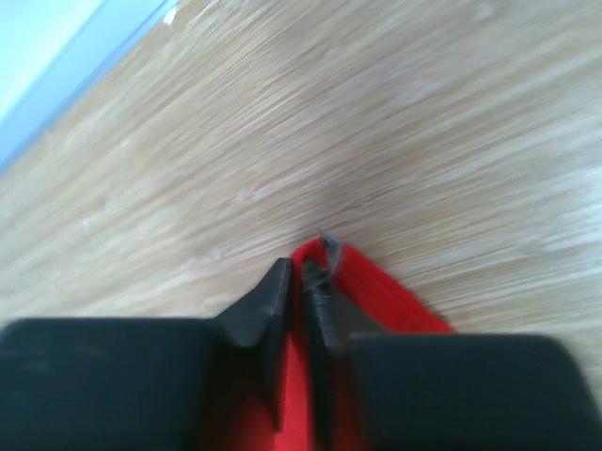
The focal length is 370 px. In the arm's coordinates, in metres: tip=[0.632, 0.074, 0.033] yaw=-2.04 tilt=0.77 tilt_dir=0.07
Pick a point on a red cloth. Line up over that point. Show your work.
Red cloth: pixel (391, 305)
Where the gripper would land: (297, 267)
Error right in the picture ≈ 0.039 m
Error up in the picture ≈ -0.011 m
Picture right, in the arm's axes = (cos(yaw), sin(yaw)) = (cos(-2.04), sin(-2.04)) = (-0.452, -0.892)
Picture up, in the arm's axes = (-sin(yaw), cos(yaw)) = (0.892, -0.452)
Move = error right · picture right + error up · picture up = 0.039 · (-0.452, -0.892) + (-0.011) · (0.892, -0.452) = (-0.027, -0.030) m
Target = tip + move = (0.632, 0.074) + (-0.027, -0.030) = (0.605, 0.044) m
Length of the move = √((-0.027)² + (-0.030)²) = 0.040 m
Lined up to begin with (within 0.02 m)? 0.040 ≥ 0.02, so no
